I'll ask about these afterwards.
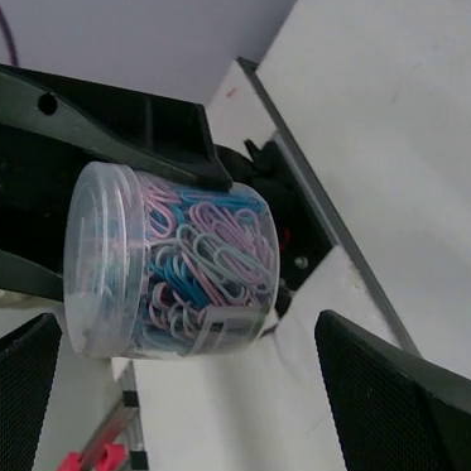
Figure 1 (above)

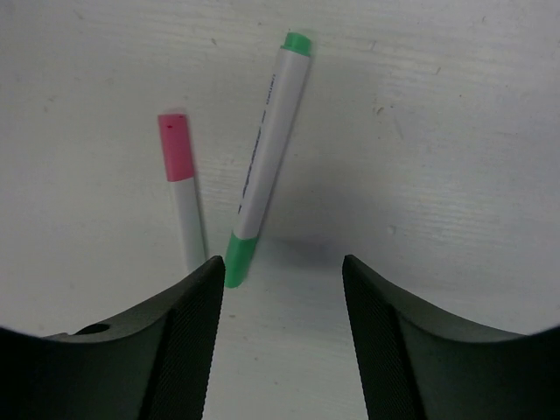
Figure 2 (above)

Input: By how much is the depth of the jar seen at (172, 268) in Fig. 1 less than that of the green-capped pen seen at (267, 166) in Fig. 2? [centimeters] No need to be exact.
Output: 3cm
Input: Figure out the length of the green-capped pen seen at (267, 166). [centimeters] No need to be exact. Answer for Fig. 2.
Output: 12cm
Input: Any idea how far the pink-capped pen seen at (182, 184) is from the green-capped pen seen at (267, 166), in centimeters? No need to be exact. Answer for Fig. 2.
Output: 4cm
